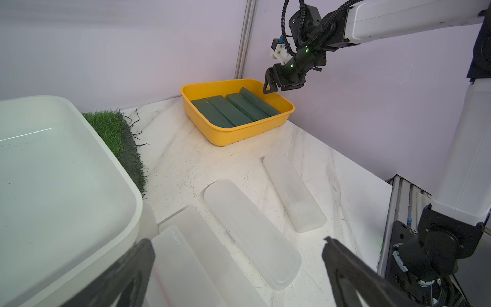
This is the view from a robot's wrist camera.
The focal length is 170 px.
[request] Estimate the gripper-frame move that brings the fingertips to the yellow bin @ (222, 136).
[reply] 5.0 cm left, 8.5 cm down, 35.8 cm forward.
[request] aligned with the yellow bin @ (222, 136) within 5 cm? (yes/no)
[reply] No.
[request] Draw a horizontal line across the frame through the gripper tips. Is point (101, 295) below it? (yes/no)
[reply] Yes.
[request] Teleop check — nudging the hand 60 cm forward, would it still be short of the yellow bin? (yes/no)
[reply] No.
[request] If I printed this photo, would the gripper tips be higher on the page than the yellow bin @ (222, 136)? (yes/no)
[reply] No.
